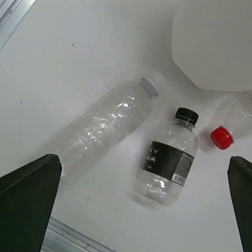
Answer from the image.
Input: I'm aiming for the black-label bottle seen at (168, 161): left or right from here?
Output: Right
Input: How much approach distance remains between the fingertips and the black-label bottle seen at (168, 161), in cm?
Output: 13.7 centimetres
